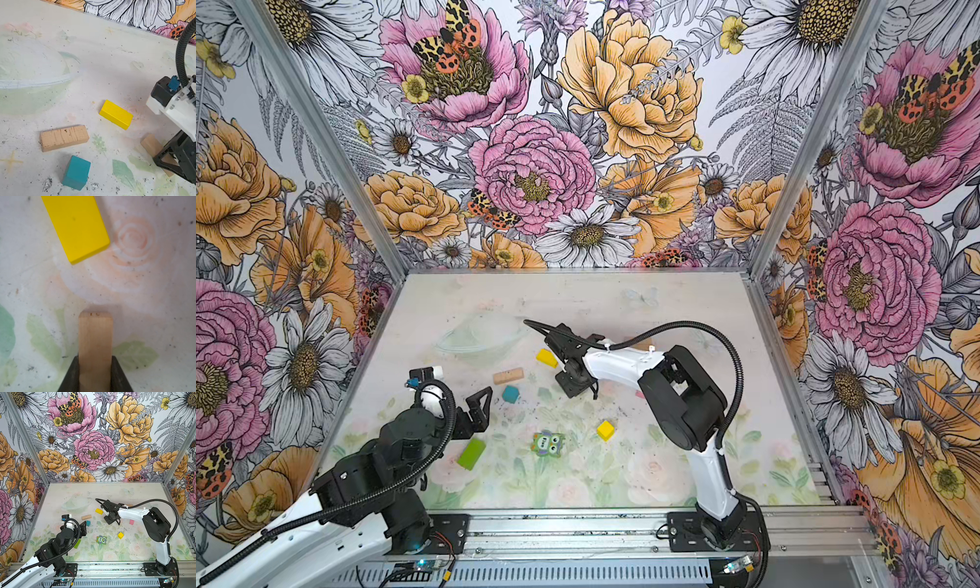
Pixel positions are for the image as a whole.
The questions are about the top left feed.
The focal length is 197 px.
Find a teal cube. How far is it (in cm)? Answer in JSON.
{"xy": [76, 172], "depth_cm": 26.8}
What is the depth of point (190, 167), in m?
0.264
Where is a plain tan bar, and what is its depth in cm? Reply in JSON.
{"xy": [150, 144], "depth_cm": 38.2}
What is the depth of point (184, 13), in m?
0.665
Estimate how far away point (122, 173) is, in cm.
32.6
